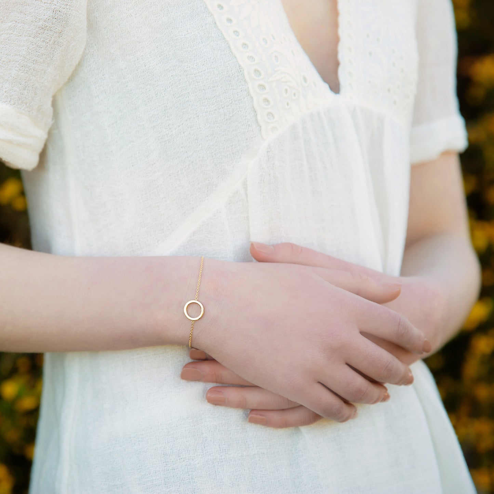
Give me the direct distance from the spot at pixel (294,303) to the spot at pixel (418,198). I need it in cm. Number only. 22.4
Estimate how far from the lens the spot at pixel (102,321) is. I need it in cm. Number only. 43.0
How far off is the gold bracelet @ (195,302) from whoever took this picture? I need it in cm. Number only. 43.4
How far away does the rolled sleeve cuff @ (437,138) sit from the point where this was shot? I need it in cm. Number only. 60.4
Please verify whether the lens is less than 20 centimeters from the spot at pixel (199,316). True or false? false
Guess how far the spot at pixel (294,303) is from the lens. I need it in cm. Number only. 44.1
